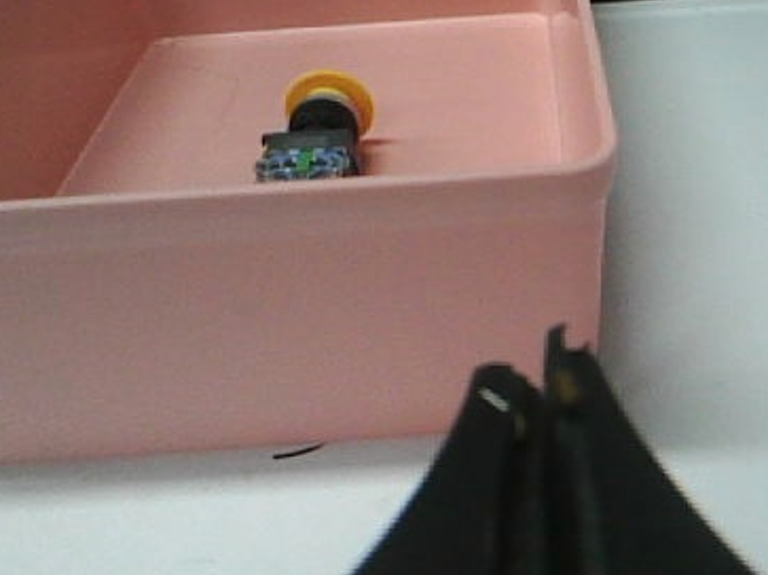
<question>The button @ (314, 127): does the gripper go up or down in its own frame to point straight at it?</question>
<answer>down</answer>
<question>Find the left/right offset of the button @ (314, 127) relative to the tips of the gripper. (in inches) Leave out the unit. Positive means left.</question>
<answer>3.6</answer>
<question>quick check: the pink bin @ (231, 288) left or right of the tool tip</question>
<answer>left</answer>
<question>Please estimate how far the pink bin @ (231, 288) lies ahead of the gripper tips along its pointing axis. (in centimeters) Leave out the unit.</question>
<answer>15.4</answer>
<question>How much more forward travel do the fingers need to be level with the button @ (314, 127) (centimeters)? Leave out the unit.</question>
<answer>30.9</answer>
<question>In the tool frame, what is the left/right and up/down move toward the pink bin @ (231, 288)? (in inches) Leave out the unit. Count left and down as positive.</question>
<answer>(3.2, 2.5)</answer>
